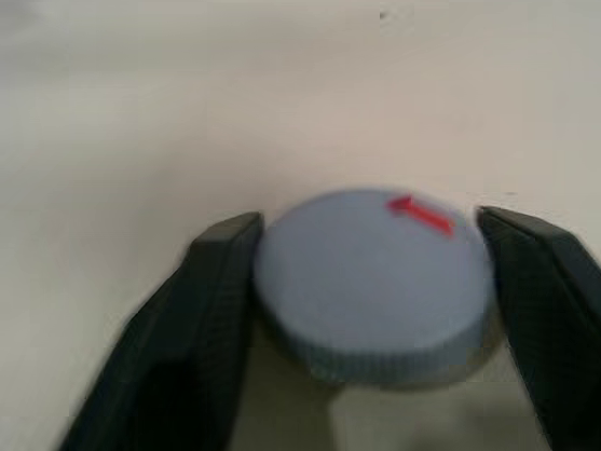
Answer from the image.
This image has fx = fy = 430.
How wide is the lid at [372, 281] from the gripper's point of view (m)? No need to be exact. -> 0.05 meters.
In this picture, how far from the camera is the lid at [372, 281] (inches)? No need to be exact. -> 3 inches.
